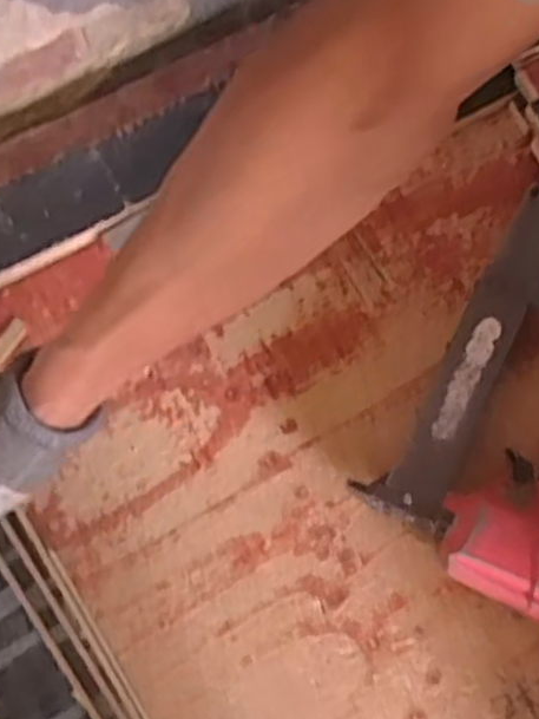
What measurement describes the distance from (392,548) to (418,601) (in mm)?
47

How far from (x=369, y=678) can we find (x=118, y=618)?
0.654 ft

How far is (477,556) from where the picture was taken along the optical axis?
531 millimetres

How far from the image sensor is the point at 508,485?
1.873ft

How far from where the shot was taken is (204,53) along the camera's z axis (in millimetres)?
802

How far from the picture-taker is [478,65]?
338mm

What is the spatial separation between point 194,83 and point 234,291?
397 mm

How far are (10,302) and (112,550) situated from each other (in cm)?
22.7

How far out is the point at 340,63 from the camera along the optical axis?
36.1 centimetres

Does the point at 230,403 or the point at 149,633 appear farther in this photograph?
the point at 230,403

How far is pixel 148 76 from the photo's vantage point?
2.622 ft

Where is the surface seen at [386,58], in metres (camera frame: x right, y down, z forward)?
(0.050, -0.115, 0.352)

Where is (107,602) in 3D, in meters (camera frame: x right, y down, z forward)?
(-0.124, 0.190, 0.603)

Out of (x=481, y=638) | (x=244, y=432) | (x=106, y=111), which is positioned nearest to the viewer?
(x=481, y=638)

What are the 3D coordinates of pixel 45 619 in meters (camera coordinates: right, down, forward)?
(-0.158, 0.187, 0.558)

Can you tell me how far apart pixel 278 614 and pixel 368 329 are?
0.249m

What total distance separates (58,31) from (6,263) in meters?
0.204

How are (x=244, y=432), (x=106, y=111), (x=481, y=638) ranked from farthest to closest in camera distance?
(x=106, y=111) → (x=244, y=432) → (x=481, y=638)

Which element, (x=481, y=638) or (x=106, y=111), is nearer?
(x=481, y=638)

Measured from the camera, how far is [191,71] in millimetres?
792

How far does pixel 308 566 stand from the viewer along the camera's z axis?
0.603m

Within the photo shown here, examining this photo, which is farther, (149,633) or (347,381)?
(347,381)

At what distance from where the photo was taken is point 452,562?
548 mm
